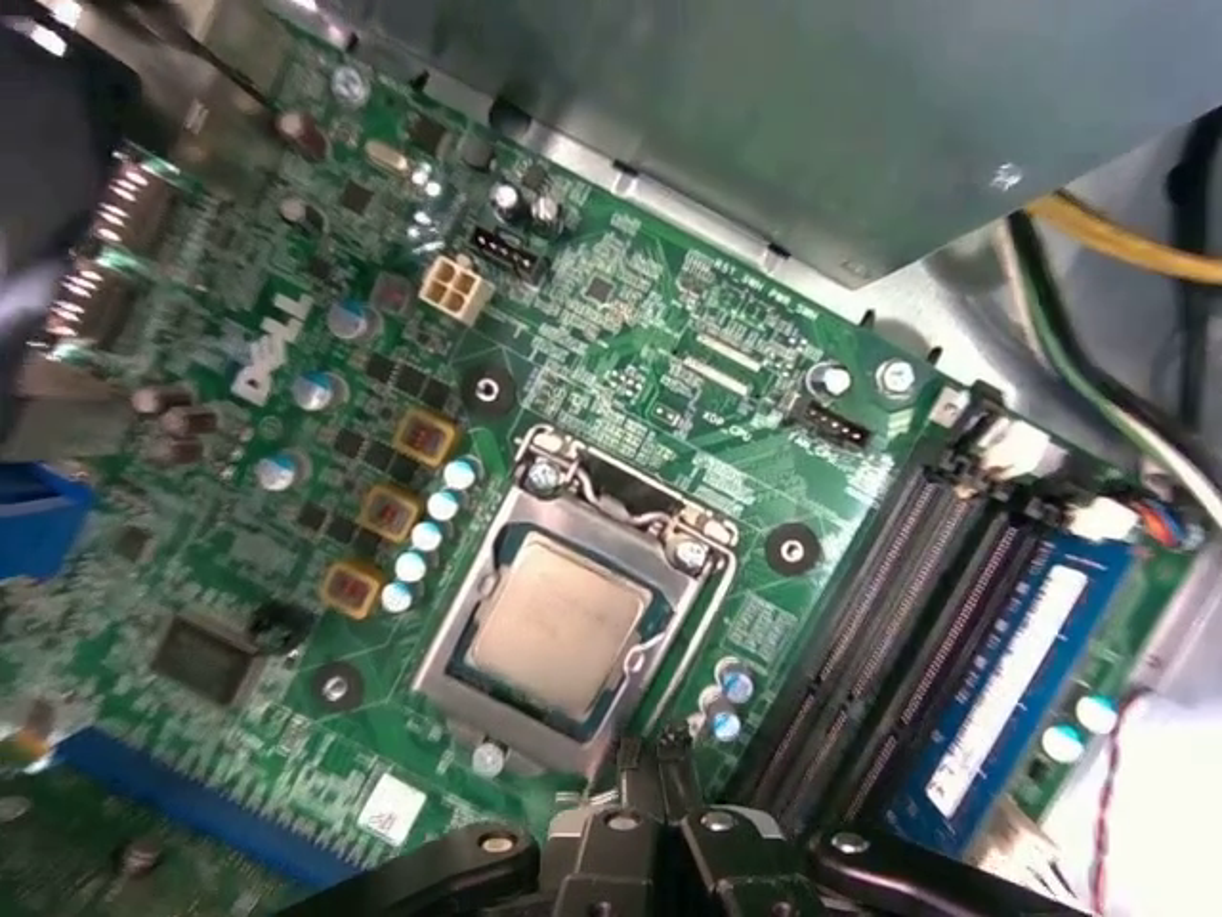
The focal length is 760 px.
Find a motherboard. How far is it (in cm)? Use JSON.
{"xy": [493, 482], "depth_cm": 16.5}
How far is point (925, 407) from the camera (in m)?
0.164
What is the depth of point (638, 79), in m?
0.124
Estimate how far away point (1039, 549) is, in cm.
15.6
